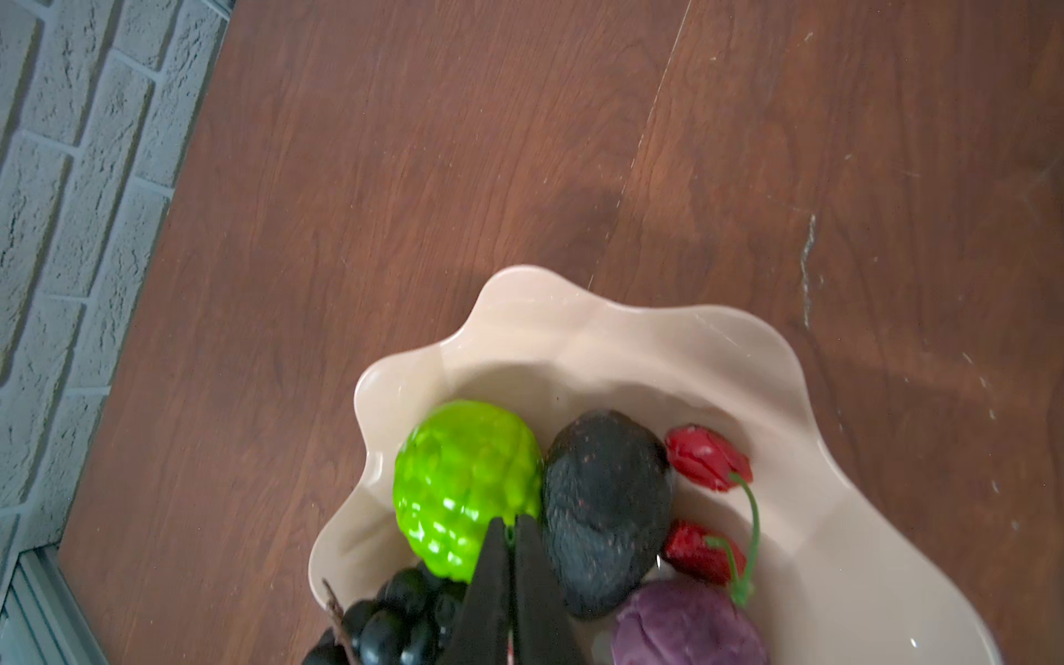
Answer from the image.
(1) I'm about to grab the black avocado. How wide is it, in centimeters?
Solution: Probably around 5.3cm.
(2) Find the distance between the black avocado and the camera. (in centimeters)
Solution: Roughly 15.1cm from the viewpoint.
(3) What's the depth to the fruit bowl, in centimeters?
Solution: It's 19.3cm away.
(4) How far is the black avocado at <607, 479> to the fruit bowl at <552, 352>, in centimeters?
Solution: Best guess: 6.4cm.
